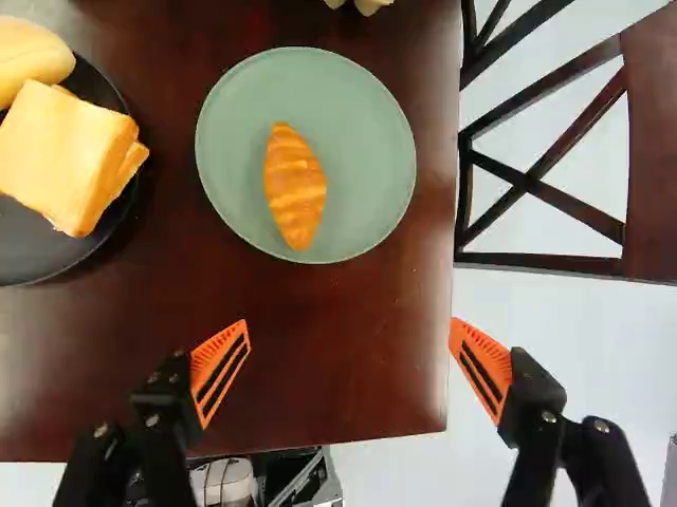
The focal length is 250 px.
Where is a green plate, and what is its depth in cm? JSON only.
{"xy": [365, 210], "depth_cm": 31.6}
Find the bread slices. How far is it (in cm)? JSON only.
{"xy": [66, 160], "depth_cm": 21.3}
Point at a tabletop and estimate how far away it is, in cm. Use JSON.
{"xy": [329, 392], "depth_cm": 30.9}
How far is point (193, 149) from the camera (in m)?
0.280
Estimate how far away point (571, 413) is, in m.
1.258
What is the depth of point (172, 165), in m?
0.275
